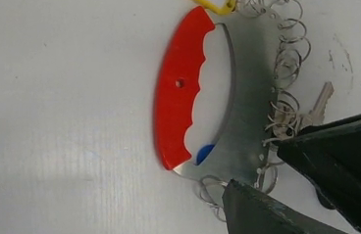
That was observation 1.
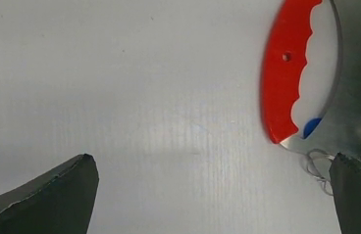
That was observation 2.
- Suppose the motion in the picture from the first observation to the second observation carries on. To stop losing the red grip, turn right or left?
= right
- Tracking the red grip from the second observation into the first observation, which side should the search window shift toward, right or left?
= left
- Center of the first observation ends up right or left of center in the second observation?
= right
